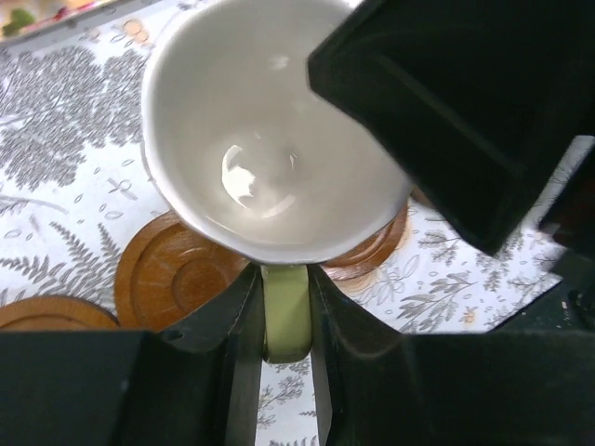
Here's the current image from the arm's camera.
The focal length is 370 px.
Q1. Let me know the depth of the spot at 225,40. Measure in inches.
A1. 4.5 in.

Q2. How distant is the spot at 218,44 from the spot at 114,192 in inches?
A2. 6.2 in.

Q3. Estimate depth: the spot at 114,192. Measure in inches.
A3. 9.3 in.

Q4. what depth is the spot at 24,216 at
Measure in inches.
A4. 8.9 in.

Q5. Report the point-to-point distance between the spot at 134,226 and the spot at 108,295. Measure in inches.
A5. 1.9 in.

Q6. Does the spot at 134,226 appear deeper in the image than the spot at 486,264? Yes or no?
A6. No.

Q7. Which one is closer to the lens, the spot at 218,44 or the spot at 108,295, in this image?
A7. The spot at 218,44.

